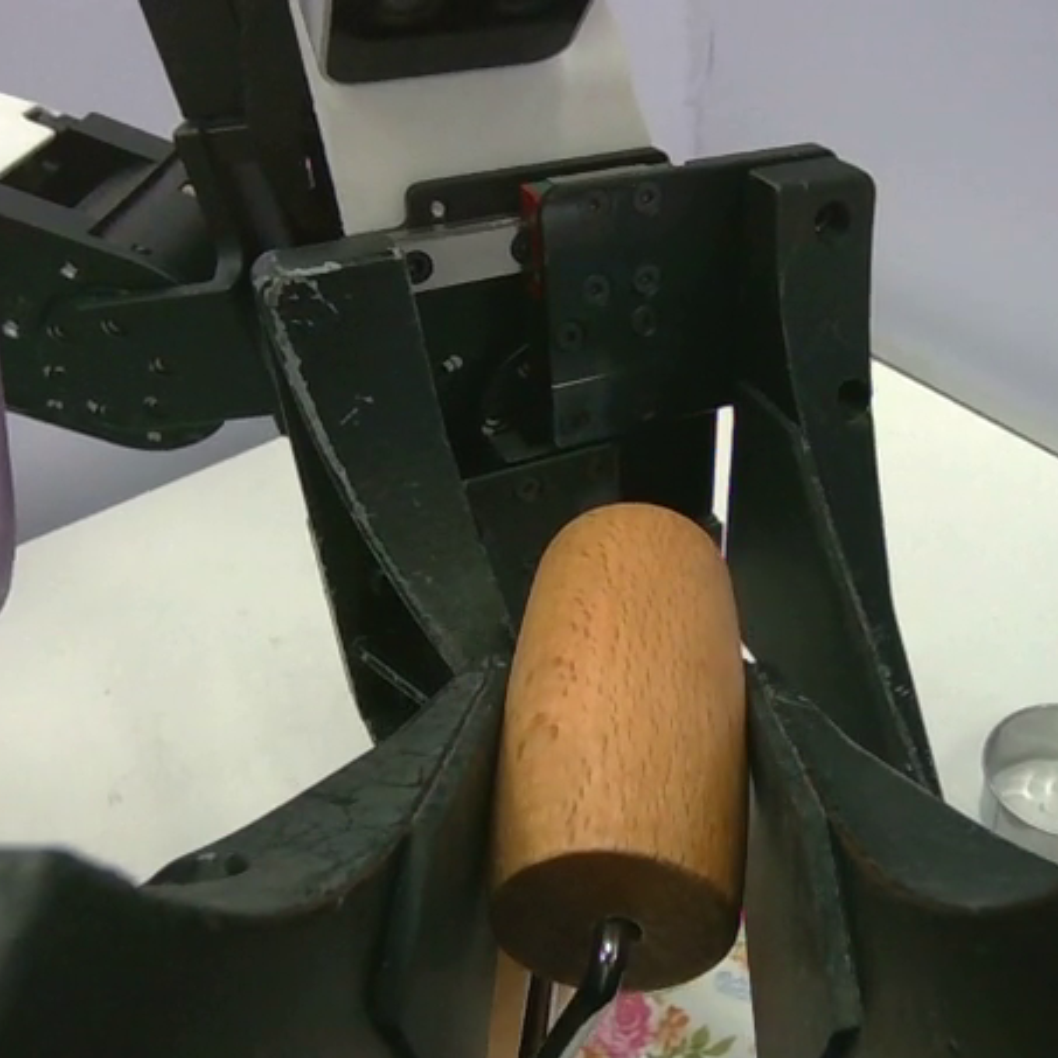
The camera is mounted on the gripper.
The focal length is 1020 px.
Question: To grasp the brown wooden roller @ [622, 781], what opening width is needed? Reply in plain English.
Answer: Somewhere near 1.1 inches.

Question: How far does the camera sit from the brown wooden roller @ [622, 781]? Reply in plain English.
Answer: Maybe 4.1 inches.

